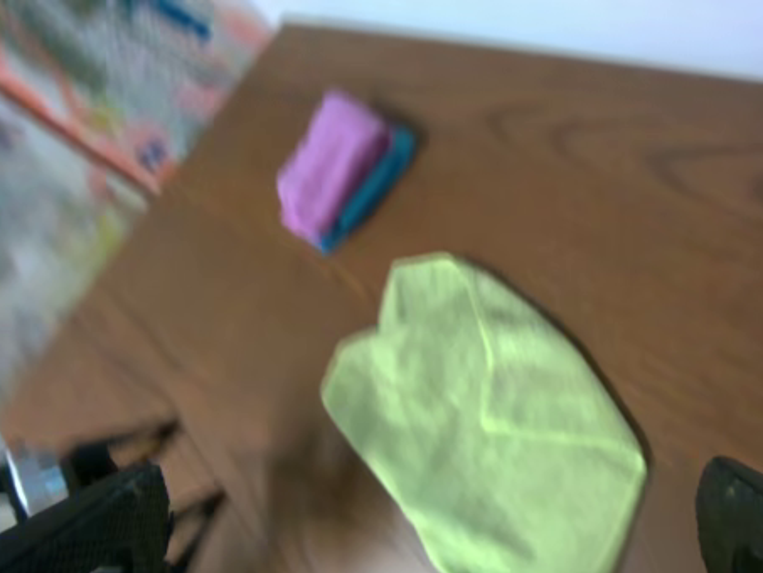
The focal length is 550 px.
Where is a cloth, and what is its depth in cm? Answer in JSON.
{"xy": [472, 410], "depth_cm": 49.1}
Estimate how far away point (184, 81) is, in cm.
103.4
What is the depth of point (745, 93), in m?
0.497
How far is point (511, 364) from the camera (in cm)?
48.9
